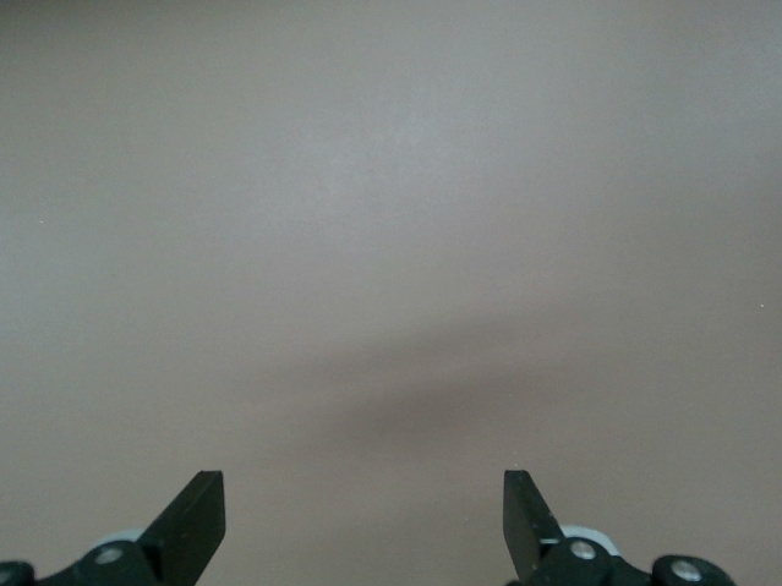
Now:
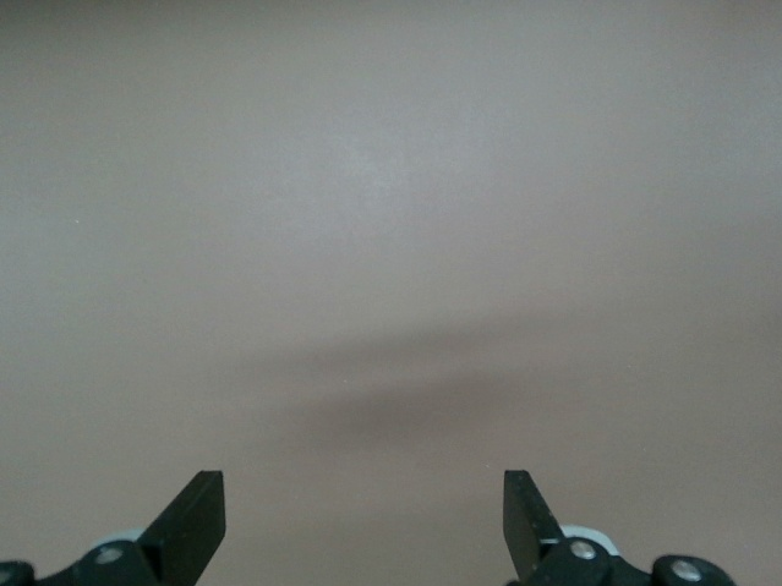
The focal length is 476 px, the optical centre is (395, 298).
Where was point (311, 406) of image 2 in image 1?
[287, 389]
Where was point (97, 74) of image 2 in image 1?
[47, 71]
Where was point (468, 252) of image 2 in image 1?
[431, 224]
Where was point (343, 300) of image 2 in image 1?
[310, 281]
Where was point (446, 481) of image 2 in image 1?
[427, 455]
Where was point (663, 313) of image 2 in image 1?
[633, 272]
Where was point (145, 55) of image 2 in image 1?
[93, 50]
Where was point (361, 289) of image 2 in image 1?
[327, 268]
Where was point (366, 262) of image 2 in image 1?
[330, 241]
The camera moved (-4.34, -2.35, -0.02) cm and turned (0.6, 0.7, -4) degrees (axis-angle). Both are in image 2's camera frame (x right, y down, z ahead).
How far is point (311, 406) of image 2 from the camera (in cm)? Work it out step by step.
Same point in image 1: (287, 389)
Lens distortion: small
With the camera's turn undone = (287, 389) rotated by (-0.6, -0.7, 4) degrees = (274, 386)
Parallax in x = 274 - 311 = -37 px
Pixels from centre = 274 - 395 = -121 px
Depth = (focal length * move right - pixels from centre * move ahead) / parallax = (476 * (-4.34) - (-121) * (-0.02)) / (-37) = (-2065.84 - 2.42) / (-37) = -2068.26 / (-37) = 55.9 cm
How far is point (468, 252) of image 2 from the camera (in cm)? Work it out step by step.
Same point in image 1: (431, 224)
Lens distortion: small
With the camera's turn undone = (431, 224) rotated by (-0.6, -0.7, 4) degrees = (430, 232)
Parallax in x = 430 - 468 = -38 px
Pixels from centre = 430 - 395 = 35 px
Depth = (focal length * move right - pixels from centre * move ahead) / parallax = (476 * (-4.34) - 35 * (-0.02)) / (-38) = (-2065.84 - (-0.7)) / (-38) = -2065.14 / (-38) = 54.3 cm
